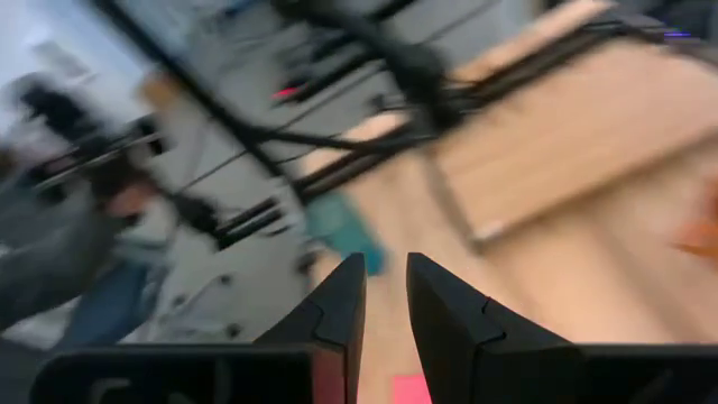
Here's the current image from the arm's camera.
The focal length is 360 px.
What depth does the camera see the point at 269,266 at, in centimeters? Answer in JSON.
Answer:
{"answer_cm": 189.7}
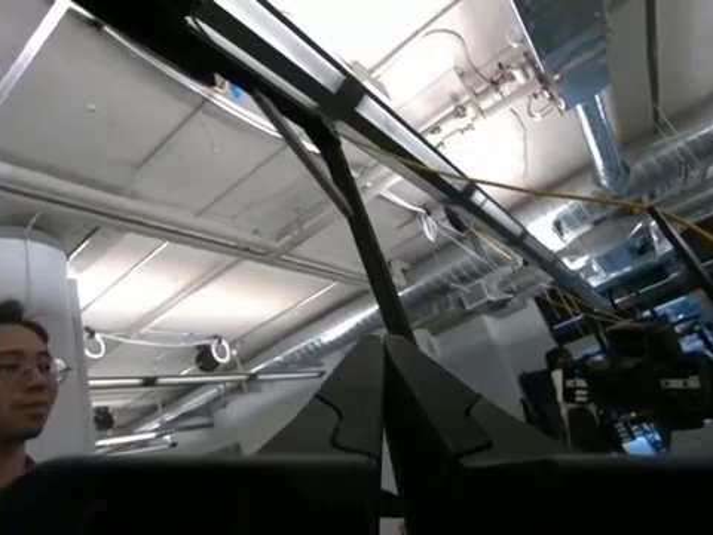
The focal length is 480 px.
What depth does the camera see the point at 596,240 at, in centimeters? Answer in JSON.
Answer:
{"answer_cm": 537.0}
